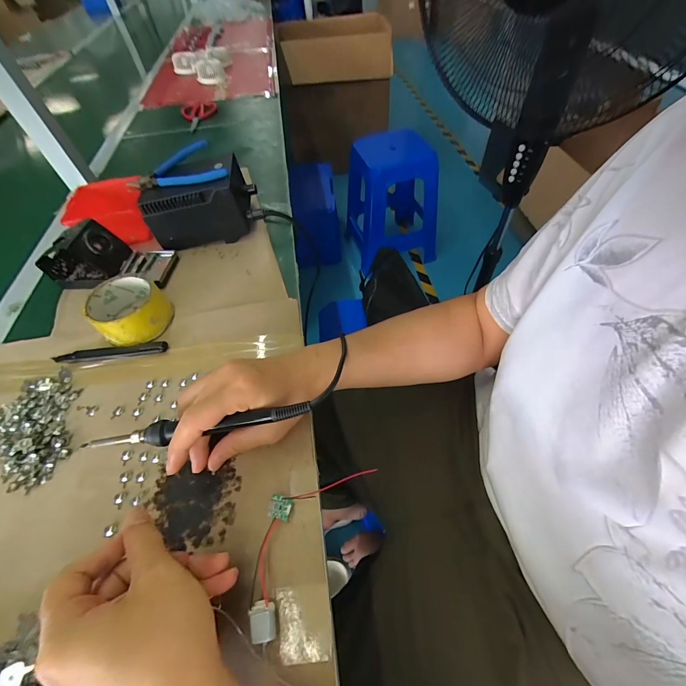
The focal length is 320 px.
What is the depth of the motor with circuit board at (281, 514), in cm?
27.5
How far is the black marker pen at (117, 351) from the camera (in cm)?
39.6
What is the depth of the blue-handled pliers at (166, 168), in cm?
49.3
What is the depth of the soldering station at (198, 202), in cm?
51.0
